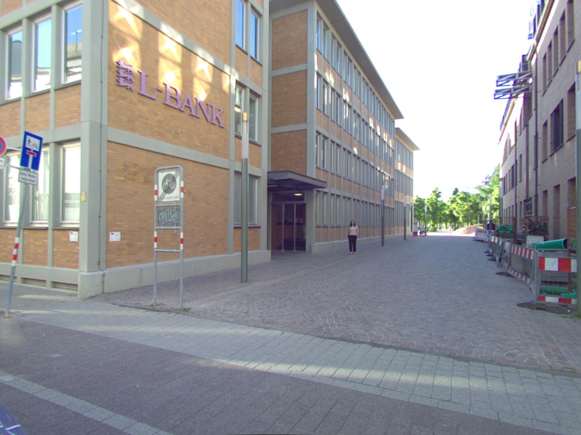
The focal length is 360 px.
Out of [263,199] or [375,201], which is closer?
[263,199]

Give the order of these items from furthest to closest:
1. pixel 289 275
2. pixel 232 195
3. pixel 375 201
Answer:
pixel 375 201, pixel 232 195, pixel 289 275

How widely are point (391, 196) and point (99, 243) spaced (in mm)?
36360

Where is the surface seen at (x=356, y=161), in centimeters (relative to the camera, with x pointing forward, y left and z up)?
(2739, -485, 411)

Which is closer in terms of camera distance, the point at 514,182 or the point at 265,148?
the point at 265,148

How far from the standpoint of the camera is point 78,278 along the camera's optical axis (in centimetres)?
733

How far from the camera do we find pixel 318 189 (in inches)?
753

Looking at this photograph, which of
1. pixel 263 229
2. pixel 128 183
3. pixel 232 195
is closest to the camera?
pixel 128 183

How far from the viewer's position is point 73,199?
26.5 ft

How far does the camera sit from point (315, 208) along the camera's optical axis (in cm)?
1957

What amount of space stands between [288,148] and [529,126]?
19452mm

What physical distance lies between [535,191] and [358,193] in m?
11.2

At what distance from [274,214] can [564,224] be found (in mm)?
13884

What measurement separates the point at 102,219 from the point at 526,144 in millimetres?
29938

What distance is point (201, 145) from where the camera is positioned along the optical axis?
11.1 metres

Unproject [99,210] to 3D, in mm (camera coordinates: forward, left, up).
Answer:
(7824, 4245, 160)

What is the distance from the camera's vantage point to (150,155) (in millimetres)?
9302

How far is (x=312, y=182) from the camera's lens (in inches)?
670

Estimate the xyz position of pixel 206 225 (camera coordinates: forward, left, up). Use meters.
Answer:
(11.35, 2.68, -0.24)

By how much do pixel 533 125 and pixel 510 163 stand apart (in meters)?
14.7

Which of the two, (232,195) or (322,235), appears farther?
(322,235)

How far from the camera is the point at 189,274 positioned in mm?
10246

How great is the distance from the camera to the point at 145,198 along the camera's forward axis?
9135mm
